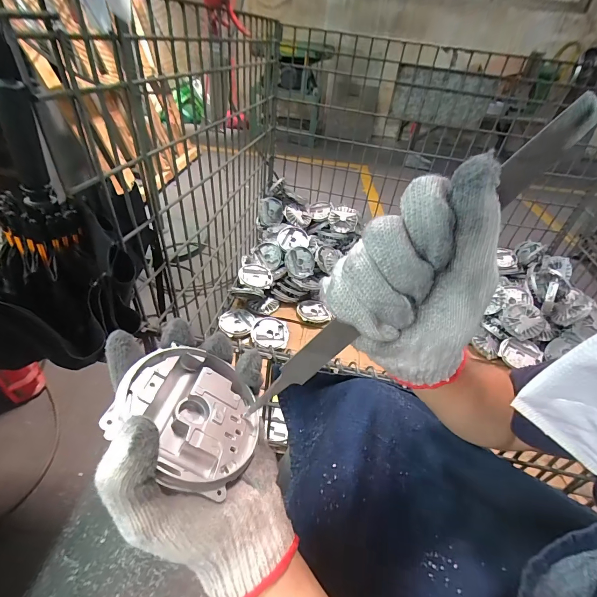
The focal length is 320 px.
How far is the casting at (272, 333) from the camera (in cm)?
96.3
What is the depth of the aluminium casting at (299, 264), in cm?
110.5
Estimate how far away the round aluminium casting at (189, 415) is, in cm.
24.9
